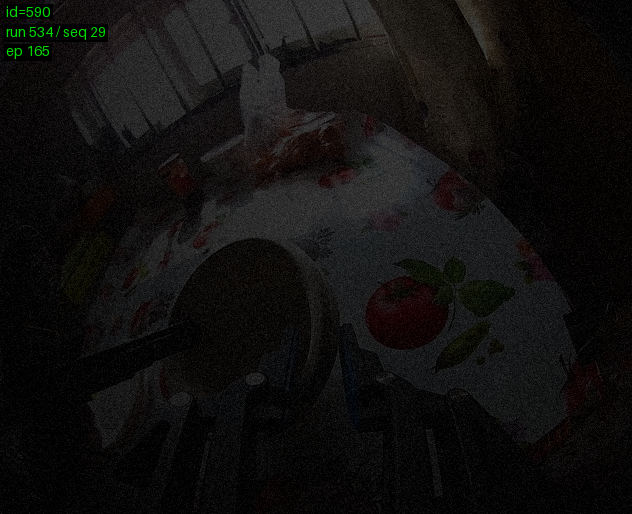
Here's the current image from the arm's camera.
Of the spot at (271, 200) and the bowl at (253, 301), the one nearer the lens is the bowl at (253, 301).
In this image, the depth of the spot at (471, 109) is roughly 12.6 in.
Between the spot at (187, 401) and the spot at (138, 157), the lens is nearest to the spot at (187, 401).
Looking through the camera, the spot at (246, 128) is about 16.5 in away.
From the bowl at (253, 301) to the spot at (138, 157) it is 32.0 in.
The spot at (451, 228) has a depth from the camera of 8.6 in.
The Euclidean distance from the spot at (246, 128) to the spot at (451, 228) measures 16.5 in.
